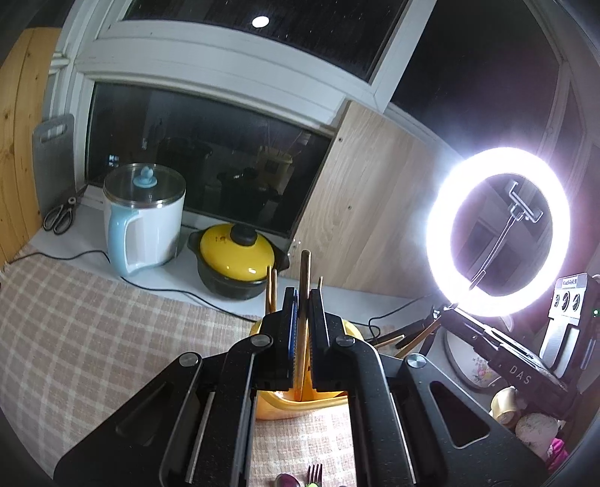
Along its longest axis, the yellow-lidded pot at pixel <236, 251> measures 13.9 centimeters.
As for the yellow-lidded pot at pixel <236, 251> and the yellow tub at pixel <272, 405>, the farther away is the yellow-lidded pot.
